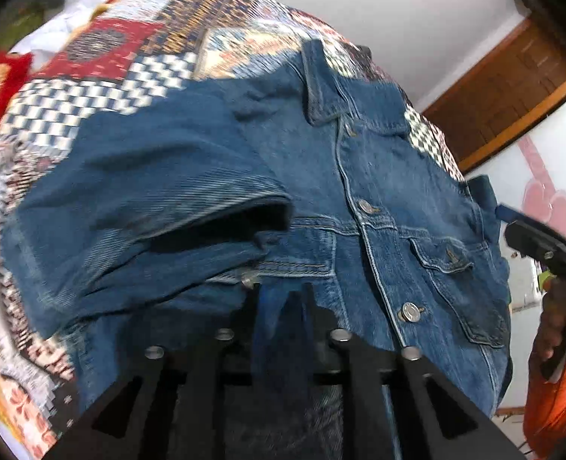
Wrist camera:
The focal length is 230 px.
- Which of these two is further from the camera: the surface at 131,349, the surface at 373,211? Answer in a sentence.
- Between the surface at 131,349 and the surface at 373,211, the one lying at greater depth is the surface at 373,211.
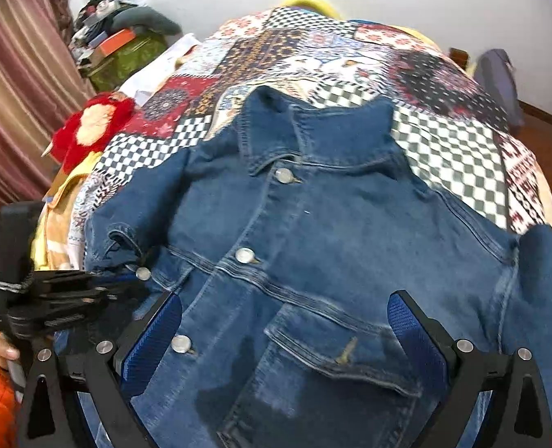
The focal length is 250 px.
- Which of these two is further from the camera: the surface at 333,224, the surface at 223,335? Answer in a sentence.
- Between the surface at 333,224 and the surface at 223,335, the one lying at greater depth is the surface at 333,224.
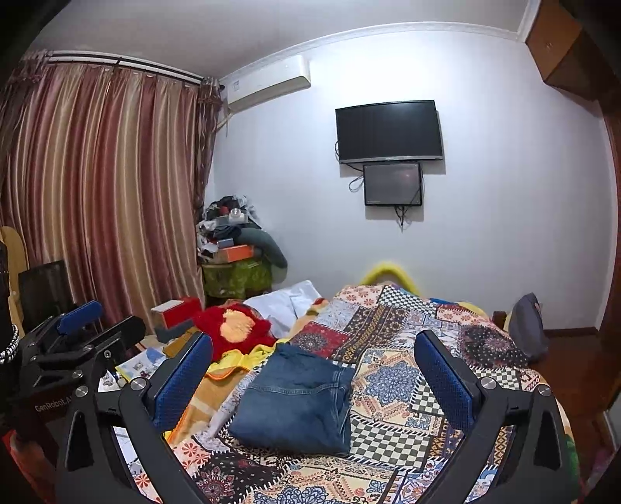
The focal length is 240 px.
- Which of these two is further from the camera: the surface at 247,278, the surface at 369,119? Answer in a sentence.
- Between the surface at 247,278 and the surface at 369,119, the one lying at greater depth is the surface at 247,278.
